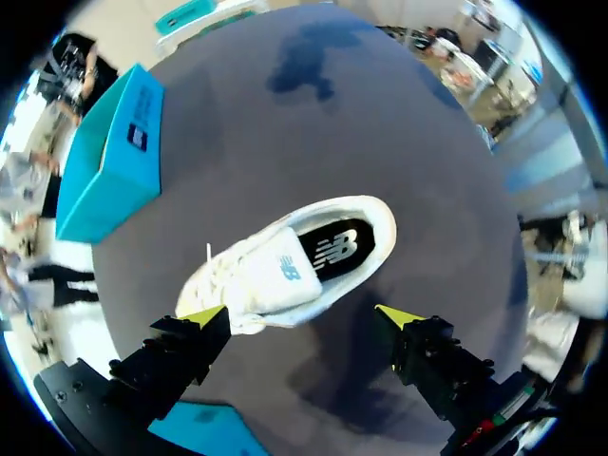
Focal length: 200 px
How far does the camera sit from the shoe at pixel 286,269?
a: 0.160 m
b: 0.073 m
c: 0.351 m
d: 0.771 m
a
How far does the camera sit from pixel 340,374?
a: 0.169 m
b: 0.236 m
b
How far does the camera sit from pixel 466,254?
a: 0.432 m
b: 0.239 m
c: 0.073 m
d: 0.132 m
b
How far does the camera sit from pixel 196,120?
a: 0.315 m
b: 0.604 m
a
How far does the camera sit from pixel 283,74?
a: 0.311 m
b: 0.459 m
a
How far does the camera sit from pixel 232,115?
a: 0.306 m
b: 0.506 m
a
